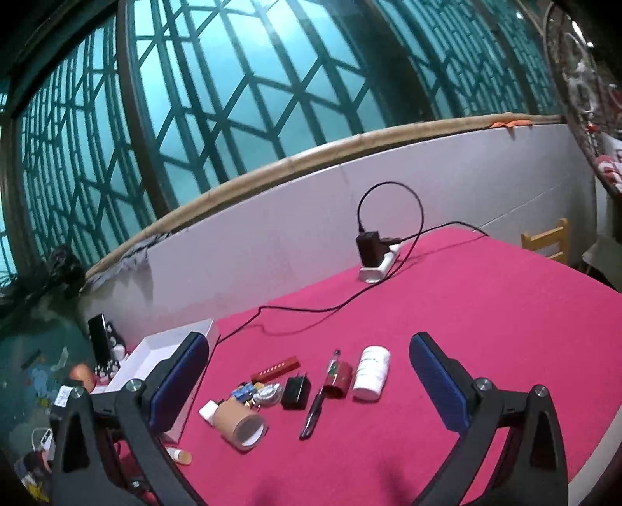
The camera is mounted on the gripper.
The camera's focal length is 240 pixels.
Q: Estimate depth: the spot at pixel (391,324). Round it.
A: 35 cm from the camera.
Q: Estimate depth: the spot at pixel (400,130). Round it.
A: 55 cm from the camera.
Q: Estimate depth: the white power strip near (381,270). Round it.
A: 47 cm from the camera.
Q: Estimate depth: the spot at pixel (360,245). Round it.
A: 47 cm from the camera.
